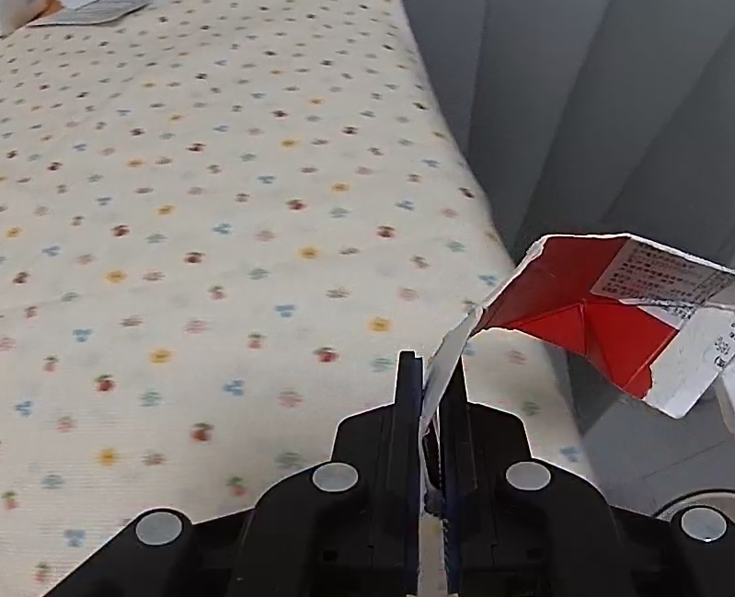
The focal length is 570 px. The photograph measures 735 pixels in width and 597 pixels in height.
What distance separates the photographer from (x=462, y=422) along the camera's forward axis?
95 millimetres

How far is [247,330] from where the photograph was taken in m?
0.224

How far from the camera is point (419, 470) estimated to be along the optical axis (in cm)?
8.8

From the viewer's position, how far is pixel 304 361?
8.48 inches

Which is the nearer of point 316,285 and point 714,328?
point 714,328

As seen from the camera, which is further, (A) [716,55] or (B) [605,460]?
(B) [605,460]

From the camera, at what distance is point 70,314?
0.224 m

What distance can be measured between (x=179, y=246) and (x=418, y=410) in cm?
18.6

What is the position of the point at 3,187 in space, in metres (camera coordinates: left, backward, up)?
(0.213, -0.275, 0.056)

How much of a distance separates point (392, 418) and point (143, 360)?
5.82 inches

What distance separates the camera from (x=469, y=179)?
302mm

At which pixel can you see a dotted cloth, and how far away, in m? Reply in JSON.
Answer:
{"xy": [103, 225], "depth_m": 0.260}

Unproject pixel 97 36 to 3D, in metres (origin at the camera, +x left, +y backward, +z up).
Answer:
(0.235, -0.403, 0.212)

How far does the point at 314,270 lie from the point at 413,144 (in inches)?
4.40

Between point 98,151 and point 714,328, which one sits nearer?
point 714,328

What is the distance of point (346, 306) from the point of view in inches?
9.20

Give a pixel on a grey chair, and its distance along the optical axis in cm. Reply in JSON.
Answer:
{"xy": [618, 32], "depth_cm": 45.5}

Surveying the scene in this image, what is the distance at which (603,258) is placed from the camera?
4.33 inches

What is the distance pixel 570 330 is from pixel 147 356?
162mm
